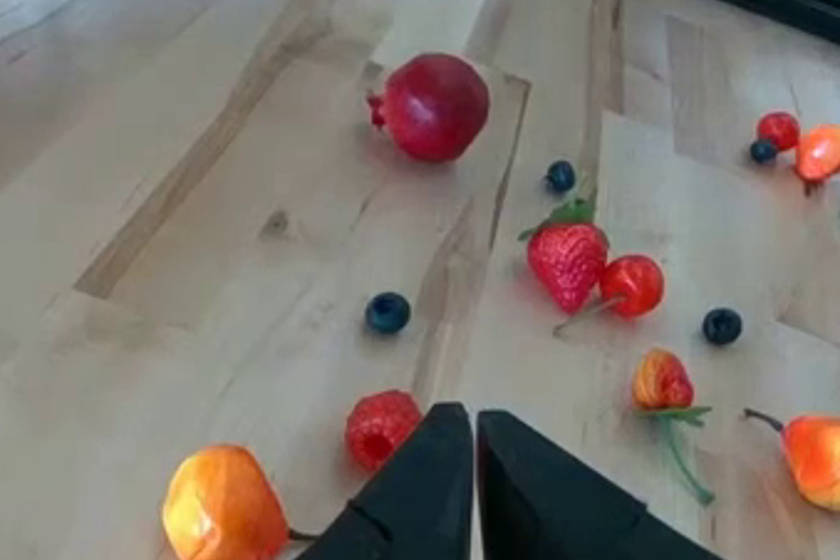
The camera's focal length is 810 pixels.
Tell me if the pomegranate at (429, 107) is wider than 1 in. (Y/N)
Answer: Y.
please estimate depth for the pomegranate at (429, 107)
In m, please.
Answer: The camera sees the pomegranate at (429, 107) at a depth of 0.361 m.
